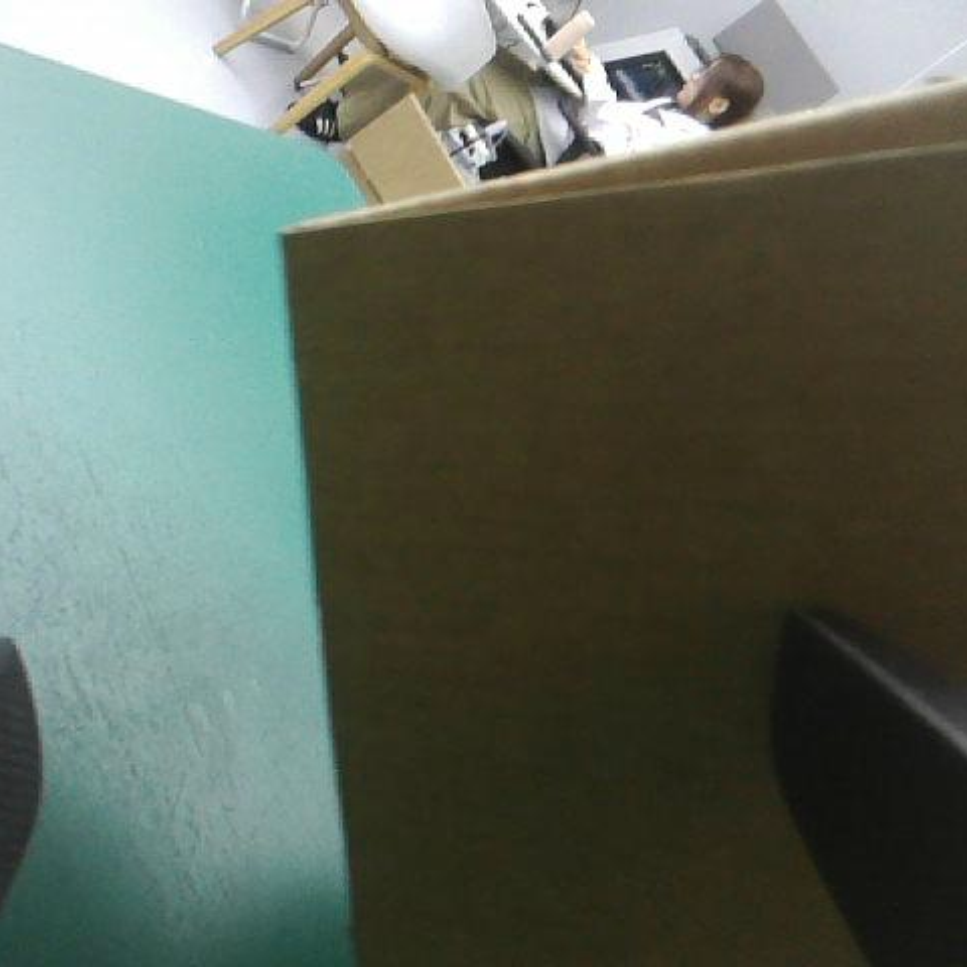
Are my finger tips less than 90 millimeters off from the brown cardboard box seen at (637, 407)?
yes
